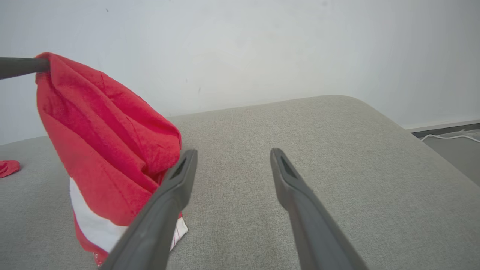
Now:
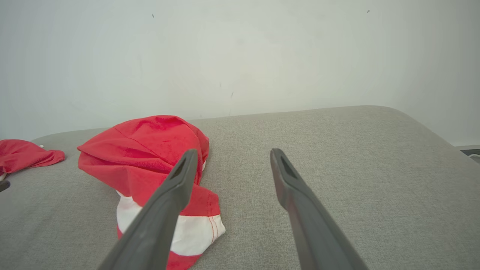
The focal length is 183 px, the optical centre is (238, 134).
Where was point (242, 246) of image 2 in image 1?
[201, 239]
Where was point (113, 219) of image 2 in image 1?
[72, 227]
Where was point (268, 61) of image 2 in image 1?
[233, 56]
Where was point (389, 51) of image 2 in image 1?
[347, 43]
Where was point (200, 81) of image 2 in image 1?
[165, 79]
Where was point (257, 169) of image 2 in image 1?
[219, 163]
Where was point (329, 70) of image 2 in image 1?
[293, 63]
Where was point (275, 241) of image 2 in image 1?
[234, 231]
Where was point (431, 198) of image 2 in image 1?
[378, 178]
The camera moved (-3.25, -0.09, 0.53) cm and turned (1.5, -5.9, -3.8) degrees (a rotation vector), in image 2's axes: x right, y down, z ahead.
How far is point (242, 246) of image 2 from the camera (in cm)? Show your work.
In image 1: (201, 239)
Lens distortion: small
With the camera's turn undone = (201, 239) rotated by (-1.5, 5.9, 3.8) degrees = (213, 241)
Shift in x = 213 - 242 = -29 px
Pixels from centre = 213 - 238 = -25 px
Depth = (focal length × move right - pixels from centre × move ahead) / shift = (183 × (-3.25) - (-25) × 0.53) / (-29) = (-594.75 - (-13.25)) / (-29) = -581.5 / (-29) = 20.1 cm
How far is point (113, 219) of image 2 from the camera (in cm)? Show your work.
In image 1: (72, 227)
Lens distortion: too large to triangulate
Estimated depth ≈ 23.6 cm
